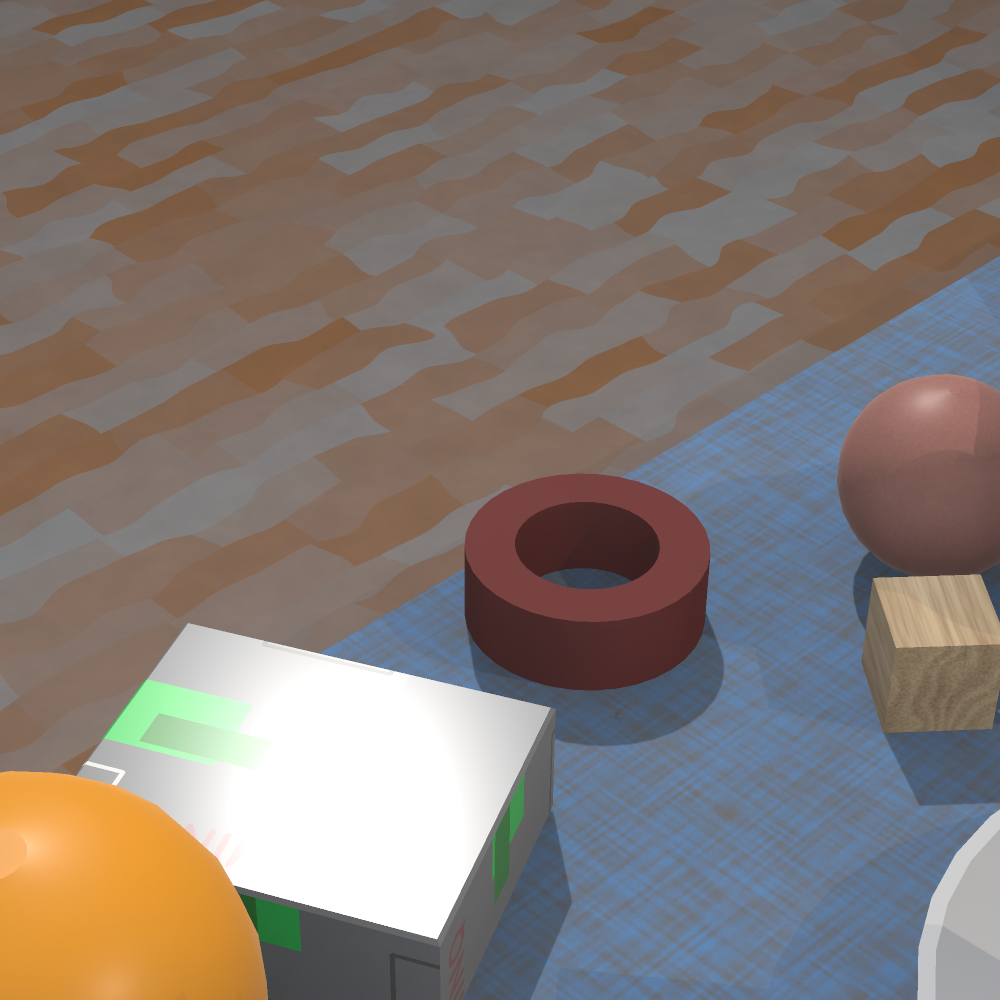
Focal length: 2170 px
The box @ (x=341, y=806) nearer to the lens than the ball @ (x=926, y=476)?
Yes
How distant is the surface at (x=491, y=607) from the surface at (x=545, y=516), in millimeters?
Straight-line distance, the surface at (x=545, y=516) to the surface at (x=491, y=607): 33 mm.
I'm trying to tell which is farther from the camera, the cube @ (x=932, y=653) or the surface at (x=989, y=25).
Depth comparison of the cube @ (x=932, y=653) and the surface at (x=989, y=25): the farther is the surface at (x=989, y=25).
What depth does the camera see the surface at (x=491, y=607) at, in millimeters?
The estimated depth of the surface at (x=491, y=607) from the camera is 466 mm.
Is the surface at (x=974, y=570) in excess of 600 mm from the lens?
No
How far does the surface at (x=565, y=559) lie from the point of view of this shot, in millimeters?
The estimated depth of the surface at (x=565, y=559) from the camera is 499 mm.
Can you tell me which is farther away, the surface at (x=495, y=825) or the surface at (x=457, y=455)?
Measured from the camera, the farther of the surface at (x=495, y=825) and the surface at (x=457, y=455) is the surface at (x=457, y=455).
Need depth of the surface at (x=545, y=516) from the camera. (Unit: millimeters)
The surface at (x=545, y=516) lies at roughly 489 mm from the camera.
